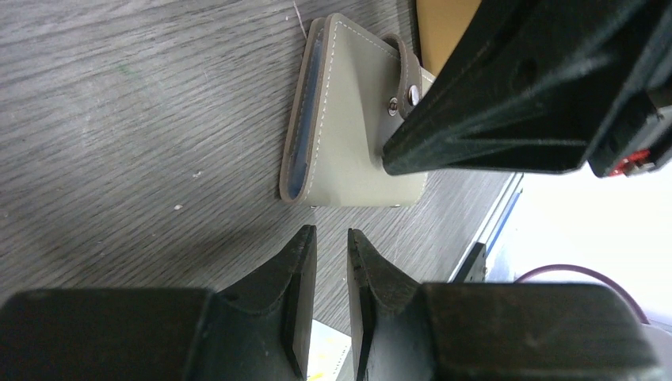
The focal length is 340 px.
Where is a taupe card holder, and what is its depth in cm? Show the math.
Pixel: (364, 82)
Endpoints: (349, 206), (372, 35)
Apparent size = √((372 − 349)² + (206 − 35)²) = 173 px
Physical size ≈ 7.6 cm
Depth = focal length × physical size / apparent size = 340 × 7.6 / 173 = 14.9 cm
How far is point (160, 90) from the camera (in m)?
0.100
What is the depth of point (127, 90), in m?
0.093
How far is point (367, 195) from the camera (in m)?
0.167
